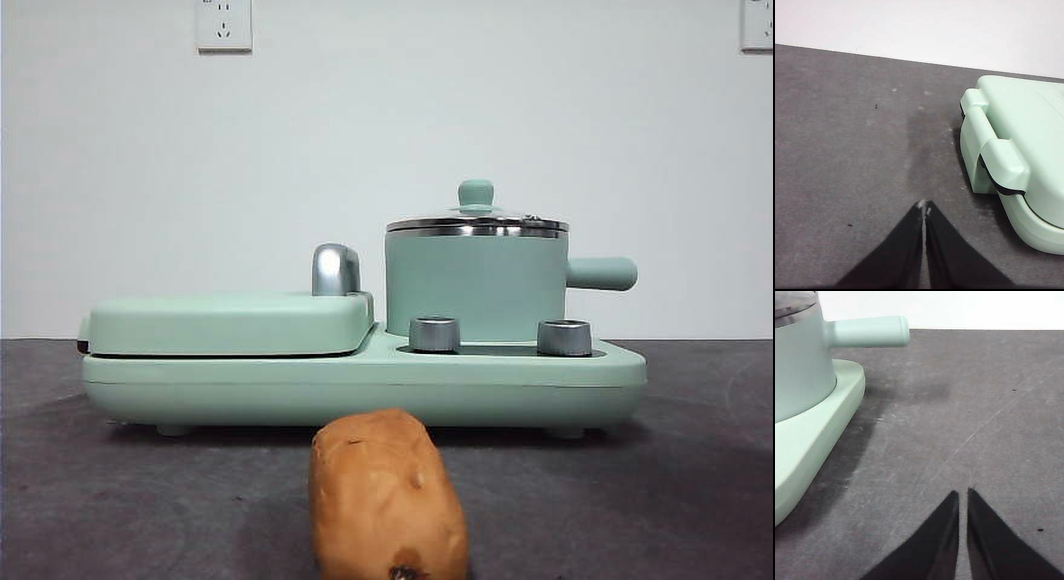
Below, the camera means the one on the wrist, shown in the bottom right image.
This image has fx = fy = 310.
| alignment offset from the gripper's centerline to the mint-green small steamer @ (778, 367) | Left: 15.2cm, up: 2.5cm. |
| the mint-green small steamer @ (778, 367) depth | 25.7cm. |
